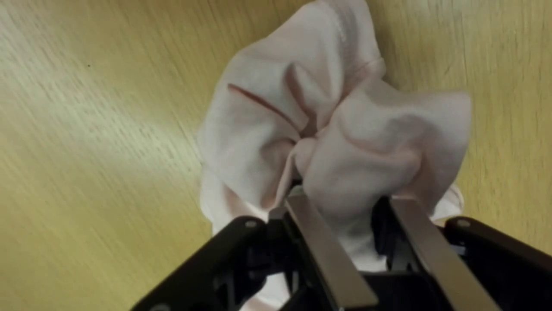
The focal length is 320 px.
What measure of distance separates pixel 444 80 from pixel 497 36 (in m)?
0.032

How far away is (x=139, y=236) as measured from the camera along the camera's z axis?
0.221 meters

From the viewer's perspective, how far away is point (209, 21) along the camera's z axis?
0.532 feet

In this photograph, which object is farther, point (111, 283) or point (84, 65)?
point (111, 283)

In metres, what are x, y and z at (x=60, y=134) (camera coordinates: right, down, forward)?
(-0.130, -0.014, 0.189)

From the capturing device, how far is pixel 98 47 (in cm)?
16.8

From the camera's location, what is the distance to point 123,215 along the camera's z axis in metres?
0.213

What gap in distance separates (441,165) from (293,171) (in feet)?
0.205

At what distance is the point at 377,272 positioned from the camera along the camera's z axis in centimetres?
9.5

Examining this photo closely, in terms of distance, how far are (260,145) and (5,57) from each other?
5.88 inches

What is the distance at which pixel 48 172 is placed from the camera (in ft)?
0.657

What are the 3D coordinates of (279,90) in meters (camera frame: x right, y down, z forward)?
(0.001, -0.029, 0.140)

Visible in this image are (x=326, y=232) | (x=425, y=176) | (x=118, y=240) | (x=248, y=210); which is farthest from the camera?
(x=118, y=240)

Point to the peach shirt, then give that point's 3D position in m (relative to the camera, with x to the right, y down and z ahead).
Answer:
(258, 116), at (-0.008, -0.018, 0.143)

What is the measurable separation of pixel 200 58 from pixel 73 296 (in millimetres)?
213

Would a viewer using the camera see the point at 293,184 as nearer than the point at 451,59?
Yes

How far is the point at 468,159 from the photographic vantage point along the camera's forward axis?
0.637ft

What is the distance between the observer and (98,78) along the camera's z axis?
6.89 inches
